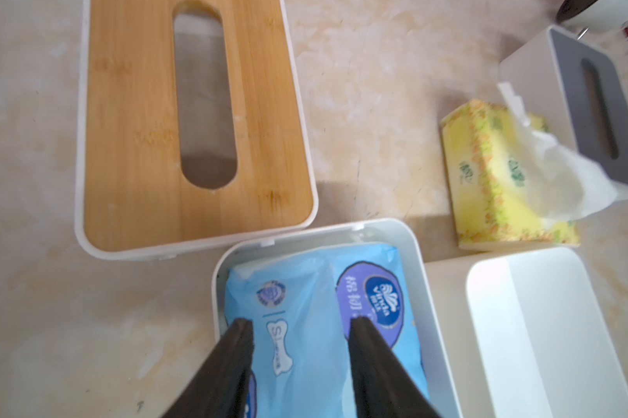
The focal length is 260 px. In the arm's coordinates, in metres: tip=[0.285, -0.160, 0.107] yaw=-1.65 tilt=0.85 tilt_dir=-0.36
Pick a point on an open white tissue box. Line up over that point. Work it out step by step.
Open white tissue box: at (325, 232)
Spot straight below the gripper: (274, 321)
Error right in the picture ~ 0.029 m
Error up in the picture ~ 0.041 m
Picture right, in the arm's axes = (cos(yaw), sin(yaw)) = (cos(-1.65), sin(-1.65)) = (-0.079, -0.997)
Picture up, in the arm's axes = (-sin(yaw), cos(yaw)) = (0.997, -0.079)
Move = error right * picture right + error up * picture up = 0.029 * (-0.079, -0.997) + 0.041 * (0.997, -0.079) = (0.039, -0.032) m
Goal = tip + move = (0.285, -0.160) + (0.039, -0.032) = (0.324, -0.192) m
Distance to move = sqrt(0.039**2 + (-0.032)**2) = 0.050 m
Lined up before moving (within 0.02 m)? 0.050 >= 0.02, so no
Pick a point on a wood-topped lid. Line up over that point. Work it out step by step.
Wood-topped lid: at (148, 116)
Spot straight below the gripper: (274, 321)
Error right in the picture ~ -0.072 m
Error up in the picture ~ 0.097 m
Picture right, in the arm's axes = (cos(yaw), sin(yaw)) = (cos(-1.65), sin(-1.65)) = (-0.079, -0.997)
Picture up, in the arm's axes = (-sin(yaw), cos(yaw)) = (0.997, -0.079)
Move = error right * picture right + error up * picture up = -0.072 * (-0.079, -0.997) + 0.097 * (0.997, -0.079) = (0.102, 0.064) m
Goal = tip + move = (0.285, -0.160) + (0.102, 0.064) = (0.387, -0.096) m
Distance to move = sqrt(0.102**2 + 0.064**2) = 0.120 m
Lined up before moving (within 0.02 m)? 0.120 >= 0.02, so no
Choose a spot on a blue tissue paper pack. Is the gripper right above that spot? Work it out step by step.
Blue tissue paper pack: at (305, 290)
Spot straight below the gripper: (274, 321)
Error right in the picture ~ 0.016 m
Error up in the picture ~ 0.012 m
Picture right, in the arm's axes = (cos(yaw), sin(yaw)) = (cos(-1.65), sin(-1.65)) = (-0.079, -0.997)
Picture up, in the arm's axes = (-sin(yaw), cos(yaw)) = (0.997, -0.079)
Move = error right * picture right + error up * picture up = 0.016 * (-0.079, -0.997) + 0.012 * (0.997, -0.079) = (0.011, -0.017) m
Goal = tip + move = (0.285, -0.160) + (0.011, -0.017) = (0.296, -0.177) m
Distance to move = sqrt(0.011**2 + (-0.017)**2) = 0.02025 m
Lined up (within 0.02 m)? 0.02025 >= 0.02, so no
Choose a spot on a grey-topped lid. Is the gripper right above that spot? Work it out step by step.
Grey-topped lid: at (601, 116)
Spot straight below the gripper: (274, 321)
Error right in the picture ~ 0.358 m
Error up in the picture ~ 0.176 m
Picture right, in the arm's axes = (cos(yaw), sin(yaw)) = (cos(-1.65), sin(-1.65)) = (-0.079, -0.997)
Picture up, in the arm's axes = (-sin(yaw), cos(yaw)) = (0.997, -0.079)
Move = error right * picture right + error up * picture up = 0.358 * (-0.079, -0.997) + 0.176 * (0.997, -0.079) = (0.147, -0.371) m
Goal = tip + move = (0.285, -0.160) + (0.147, -0.371) = (0.432, -0.531) m
Distance to move = sqrt(0.147**2 + (-0.371)**2) = 0.399 m
Lined up (within 0.02 m)? 0.399 >= 0.02, so no
